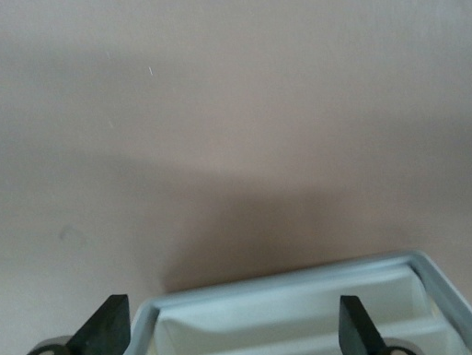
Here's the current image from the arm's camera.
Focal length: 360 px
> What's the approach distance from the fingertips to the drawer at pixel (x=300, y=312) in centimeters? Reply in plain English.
18.1 cm in the pointing direction.
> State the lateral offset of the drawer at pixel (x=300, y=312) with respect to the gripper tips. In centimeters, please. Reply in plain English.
Probably 5.3 cm right.
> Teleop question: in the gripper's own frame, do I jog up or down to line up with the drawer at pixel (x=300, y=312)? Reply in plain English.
It's down.
